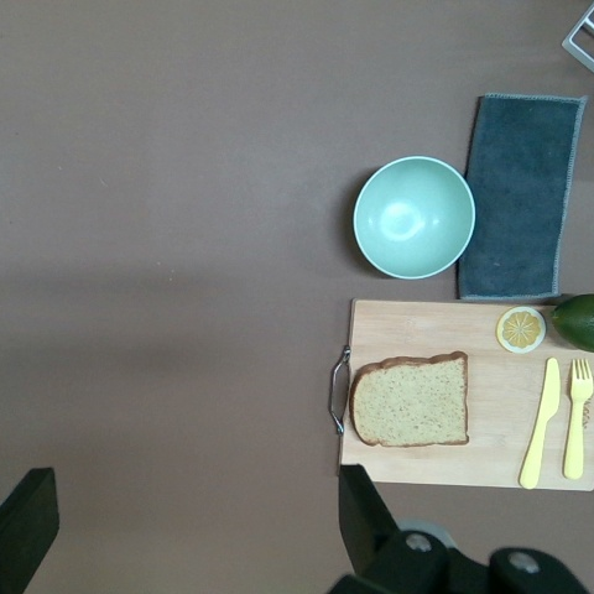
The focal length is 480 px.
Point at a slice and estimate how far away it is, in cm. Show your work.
Pixel: (407, 401)
Endpoints: (349, 403), (465, 397)
Span in the image = √((465 - 349)² + (403 - 397)²) = 116 px
Real span ≈ 14.3 cm
Distance = focal length × real span / span in the image = 480 × 14.3 / 116 = 59.2 cm
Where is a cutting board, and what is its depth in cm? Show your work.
Pixel: (389, 328)
Endpoints: (474, 485), (482, 304)
Span in the image = √((482 - 474)² + (485 - 304)²) = 181 px
Real span ≈ 23.7 cm
Distance = focal length × real span / span in the image = 480 × 23.7 / 181 = 62.9 cm
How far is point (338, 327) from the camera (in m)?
0.597
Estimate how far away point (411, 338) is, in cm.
58.7
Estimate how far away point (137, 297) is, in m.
0.593
